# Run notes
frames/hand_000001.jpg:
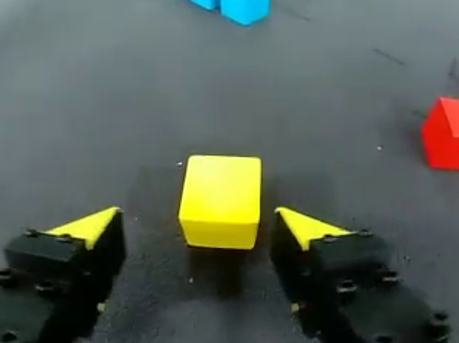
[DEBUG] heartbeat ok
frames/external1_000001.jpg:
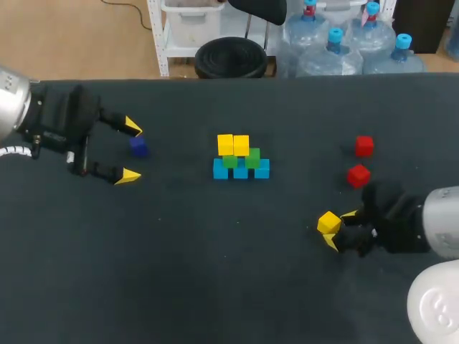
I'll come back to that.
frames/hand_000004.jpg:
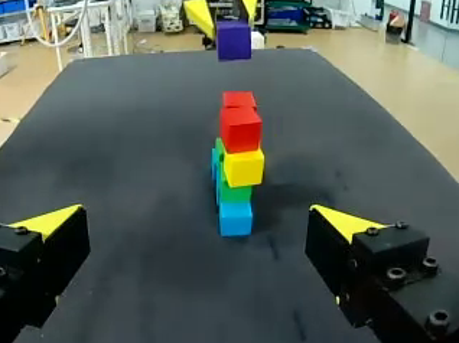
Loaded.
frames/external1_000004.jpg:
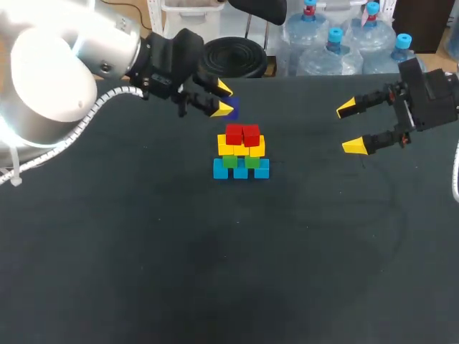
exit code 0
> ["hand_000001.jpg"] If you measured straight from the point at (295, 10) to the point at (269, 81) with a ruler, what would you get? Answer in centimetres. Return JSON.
{"answer_cm": 10.6}
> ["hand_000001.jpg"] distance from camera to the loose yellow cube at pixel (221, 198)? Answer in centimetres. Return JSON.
{"answer_cm": 11.2}
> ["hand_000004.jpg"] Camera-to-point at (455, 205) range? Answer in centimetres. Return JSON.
{"answer_cm": 32.7}
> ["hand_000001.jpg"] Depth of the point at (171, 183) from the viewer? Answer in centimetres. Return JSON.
{"answer_cm": 15.2}
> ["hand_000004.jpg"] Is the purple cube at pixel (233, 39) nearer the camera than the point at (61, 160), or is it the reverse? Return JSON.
{"answer": "purple cube at pixel (233, 39)"}
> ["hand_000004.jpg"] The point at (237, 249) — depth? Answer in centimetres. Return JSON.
{"answer_cm": 29.5}
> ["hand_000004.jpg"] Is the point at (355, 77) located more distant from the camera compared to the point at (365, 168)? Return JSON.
{"answer": true}
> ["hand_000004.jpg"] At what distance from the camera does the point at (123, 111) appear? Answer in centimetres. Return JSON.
{"answer_cm": 49.8}
